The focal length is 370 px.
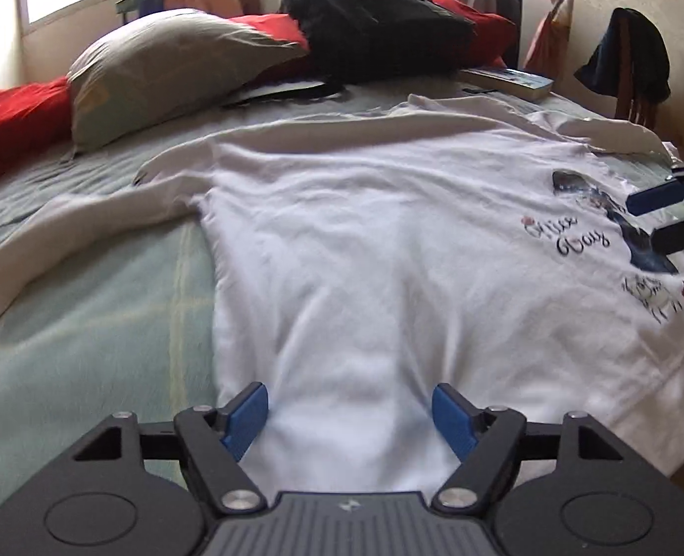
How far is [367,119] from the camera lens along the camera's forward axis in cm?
39.1

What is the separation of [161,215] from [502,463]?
0.311 m

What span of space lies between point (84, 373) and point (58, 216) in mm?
165

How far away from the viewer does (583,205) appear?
27.4 centimetres

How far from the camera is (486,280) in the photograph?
0.210 m

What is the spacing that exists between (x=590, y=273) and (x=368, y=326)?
0.159 meters

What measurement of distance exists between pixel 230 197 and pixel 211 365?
187 mm

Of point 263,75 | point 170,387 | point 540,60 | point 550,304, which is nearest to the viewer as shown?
point 170,387

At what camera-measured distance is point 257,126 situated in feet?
1.244

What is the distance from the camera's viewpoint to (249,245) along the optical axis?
0.257 metres

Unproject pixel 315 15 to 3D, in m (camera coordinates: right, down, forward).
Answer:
(-0.054, -0.520, 0.591)

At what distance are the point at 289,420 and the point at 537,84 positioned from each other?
85.5 cm

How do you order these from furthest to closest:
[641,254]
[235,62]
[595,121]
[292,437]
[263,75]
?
[263,75] → [235,62] → [595,121] → [641,254] → [292,437]

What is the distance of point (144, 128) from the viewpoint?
1.801 ft

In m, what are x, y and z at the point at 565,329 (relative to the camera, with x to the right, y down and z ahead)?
(0.126, 0.027, 0.179)

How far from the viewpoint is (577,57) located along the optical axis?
1.413 m

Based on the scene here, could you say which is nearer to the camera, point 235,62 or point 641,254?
point 641,254

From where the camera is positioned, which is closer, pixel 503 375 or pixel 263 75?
pixel 503 375

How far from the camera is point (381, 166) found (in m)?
0.328

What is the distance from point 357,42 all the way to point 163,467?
2.217 feet

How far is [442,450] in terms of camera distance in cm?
13.7

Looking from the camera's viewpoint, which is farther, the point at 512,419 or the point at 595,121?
the point at 595,121

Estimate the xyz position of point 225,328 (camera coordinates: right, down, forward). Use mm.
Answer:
(-65, 27, 196)
